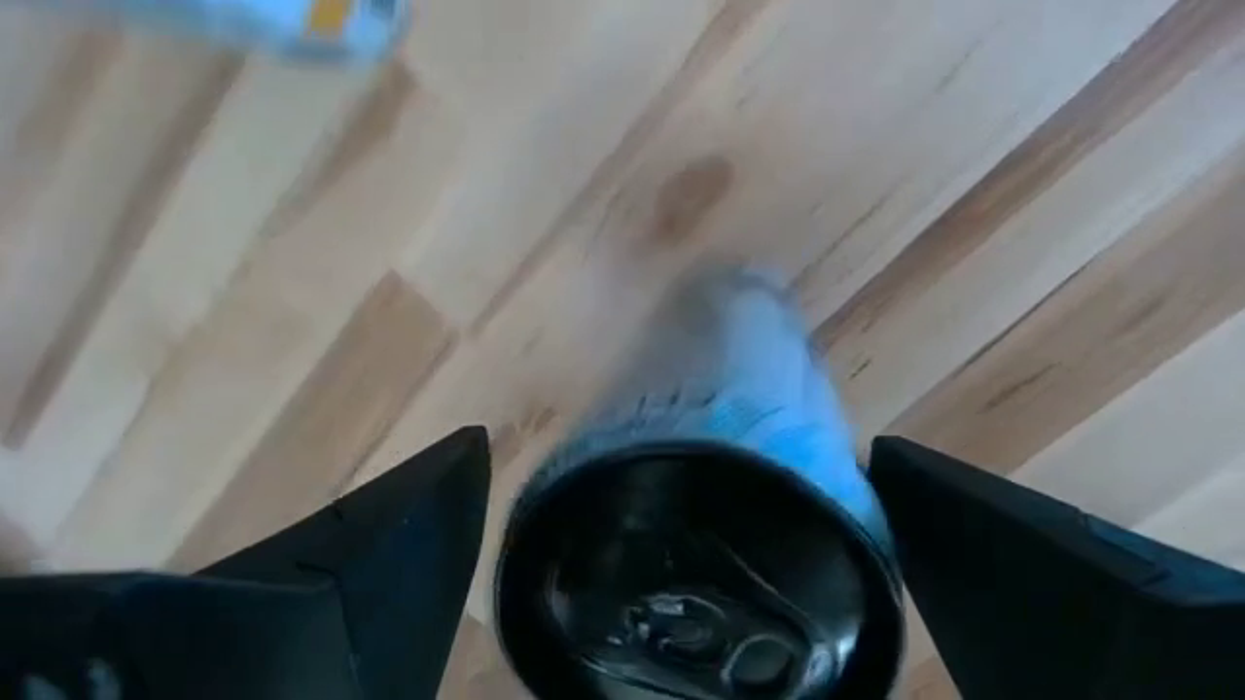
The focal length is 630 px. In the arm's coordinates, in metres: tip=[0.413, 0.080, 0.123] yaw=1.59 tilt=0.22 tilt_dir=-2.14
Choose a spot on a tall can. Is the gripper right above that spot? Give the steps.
Tall can: at (697, 580)
Where the gripper would land: (696, 456)
Error right in the image ≈ 0.002 m
Error up in the image ≈ -0.011 m
Image right, in the arm's axes = (cos(yaw), sin(yaw)) = (cos(1.59), sin(1.59)) = (-0.019, 1.000)
Image up, in the arm's axes = (-sin(yaw), cos(yaw)) = (-1.000, -0.019)
Move = error right × image right + error up × image up = 0.002 × (-0.019, 1.000) + (-0.011) × (-1.000, -0.019) = (0.011, 0.002) m
Goal = tip + move = (0.413, 0.080) + (0.011, 0.002) = (0.424, 0.082) m
Distance to move = √(0.011² + 0.002²) = 0.011 m
Lined up (within 0.02 m)? 0.011 < 0.02, so yes
